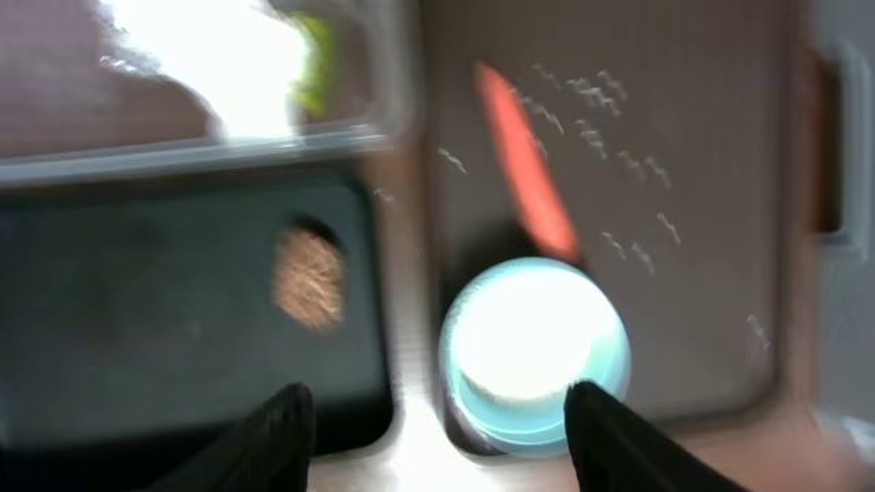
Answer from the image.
Measured along the approach axis, the fingertips are short of the black tray @ (153,343) by 16.3 cm.
The left/right gap between the gripper fingers and the black tray @ (153,343) measures 19.0 cm left.
